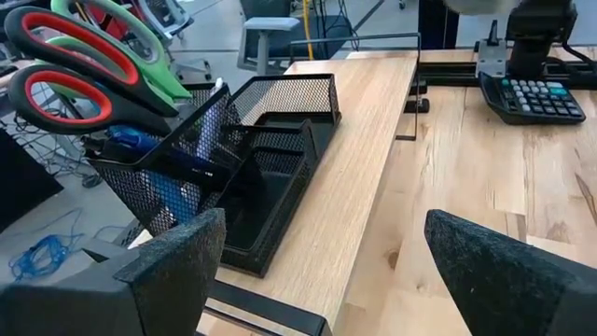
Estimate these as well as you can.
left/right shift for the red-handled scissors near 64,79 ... Left: 14.0 centimeters.
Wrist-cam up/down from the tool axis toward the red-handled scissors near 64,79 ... Up.
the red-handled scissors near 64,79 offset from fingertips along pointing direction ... 7.4 centimeters.
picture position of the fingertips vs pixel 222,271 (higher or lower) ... Higher.
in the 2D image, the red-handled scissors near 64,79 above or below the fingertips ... Above.
